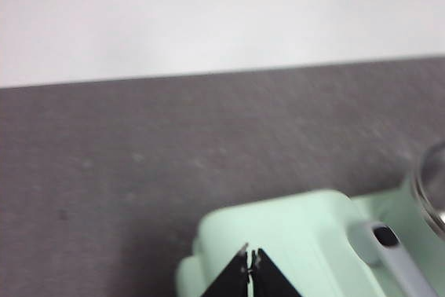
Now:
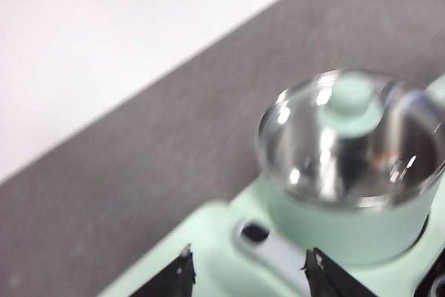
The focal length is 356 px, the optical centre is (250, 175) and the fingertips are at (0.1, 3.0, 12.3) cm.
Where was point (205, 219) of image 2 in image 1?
[327, 200]
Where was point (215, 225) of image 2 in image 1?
[336, 210]
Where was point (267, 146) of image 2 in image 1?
[421, 173]
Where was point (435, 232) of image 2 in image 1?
out of view
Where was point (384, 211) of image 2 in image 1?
out of view
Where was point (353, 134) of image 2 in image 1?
out of view
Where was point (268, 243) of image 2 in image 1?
[396, 252]
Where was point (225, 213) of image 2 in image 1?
[349, 205]
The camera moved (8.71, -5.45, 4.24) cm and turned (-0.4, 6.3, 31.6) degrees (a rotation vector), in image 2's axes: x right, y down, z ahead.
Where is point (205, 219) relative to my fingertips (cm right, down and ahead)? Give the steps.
Same point in image 1: (327, 200)
Lens distortion: small
Without the rotation = (327, 200) rotated by (0.4, -6.3, -31.6) degrees = (290, 164)
Disparity in x = 290 - 205 = 85 px
Pixels from centre = 290 - 250 = 40 px
Depth = (focal length * move right - pixels from centre * move ahead) / disparity = (356 * 8.71 - 40 * 4.24) / 85 = (3100.76 - 169.6) / 85 = 2931.16 / 85 = 34.5 cm
Right of the camera = (x - centre x) * depth / focal length = (205 - 250) * 34.5 / 356 = -4.4 cm
Down from the camera = (y - centre y) * depth / focal length = (219 - 175) * 34.5 / 356 = 4.3 cm
Offset = (right, down, depth) - fingertips = (-4.4, 4.3, 34.5) - (0.1, 3.0, 12.3) = (-4.5, 1.3, 22.2) cm
Would the fingertips close on that exact spot? no
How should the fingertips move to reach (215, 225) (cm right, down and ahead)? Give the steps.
Same point in image 1: (336, 210)
Lens distortion: small
Without the rotation = (336, 210) rotated by (0.4, -6.3, -31.6) degrees = (302, 168)
Disparity in x = 302 - 215 = 87 px
Pixels from centre = 302 - 250 = 52 px
Depth = (focal length * move right - pixels from centre * move ahead) / disparity = (356 * 8.71 - 52 * 4.24) / 87 = (3100.76 - 220.48) / 87 = 2880.28 / 87 = 33.1 cm
Right of the camera = (x - centre x) * depth / focal length = (215 - 250) * 33.1 / 356 = -3.3 cm
Down from the camera = (y - centre y) * depth / focal length = (225 - 175) * 33.1 / 356 = 4.6 cm
Offset = (right, down, depth) - fingertips = (-3.3, 4.6, 33.1) - (0.1, 3.0, 12.3) = (-3.4, 1.6, 20.8) cm
Would the fingertips close on that exact spot? no
